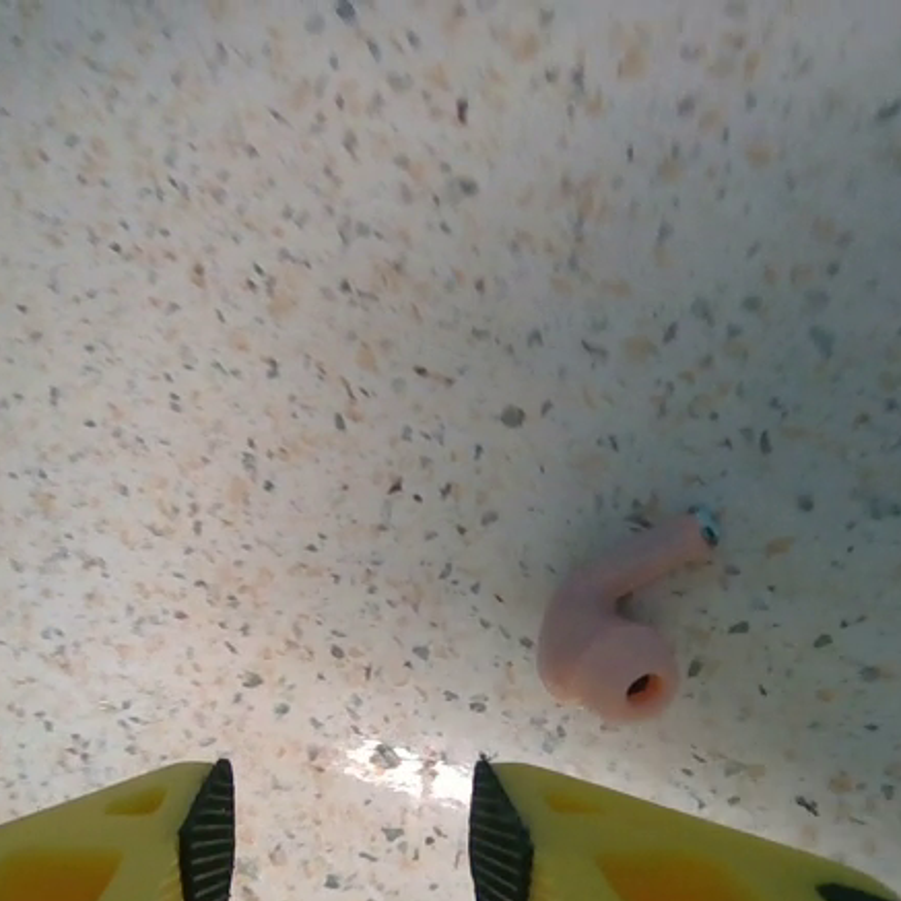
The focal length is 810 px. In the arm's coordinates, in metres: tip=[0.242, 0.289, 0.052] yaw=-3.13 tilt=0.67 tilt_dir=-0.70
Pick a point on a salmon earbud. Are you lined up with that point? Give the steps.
Salmon earbud: at (605, 660)
Spot straight below the gripper: (487, 706)
Error right in the image ≈ 0.020 m
Error up in the image ≈ 0.011 m
Image right, in the arm's axes = (cos(yaw), sin(yaw)) = (cos(-3.13), sin(-3.13)) = (-1.000, -0.012)
Image up, in the arm's axes = (-sin(yaw), cos(yaw)) = (0.012, -1.000)
Move = error right × image right + error up × image up = 0.020 × (-1.000, -0.012) + 0.011 × (0.012, -1.000) = (-0.020, -0.011) m
Target = tip + move = (0.242, 0.289) + (-0.020, -0.011) = (0.222, 0.278) m
Distance to move = √((-0.020)² + (-0.011)²) = 0.023 m
Lined up (within 0.02 m)? 0.023 ≥ 0.02, so no
